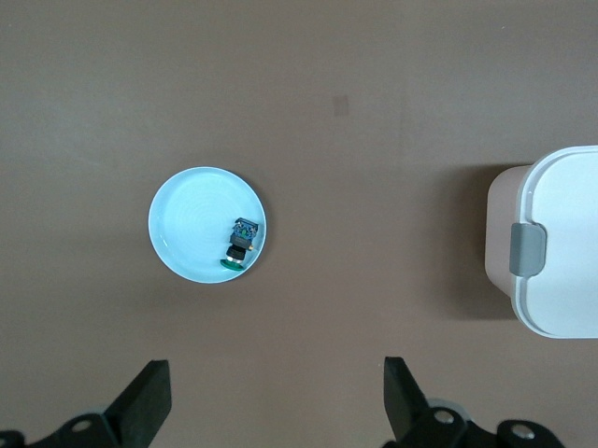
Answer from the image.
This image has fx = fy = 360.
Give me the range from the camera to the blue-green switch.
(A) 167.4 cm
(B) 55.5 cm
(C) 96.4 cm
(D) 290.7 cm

(B)

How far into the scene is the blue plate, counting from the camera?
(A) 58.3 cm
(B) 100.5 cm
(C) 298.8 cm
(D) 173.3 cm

(A)

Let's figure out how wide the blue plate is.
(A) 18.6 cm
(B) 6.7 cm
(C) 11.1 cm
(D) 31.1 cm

(A)

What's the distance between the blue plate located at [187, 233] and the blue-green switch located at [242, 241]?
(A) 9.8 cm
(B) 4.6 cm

(A)

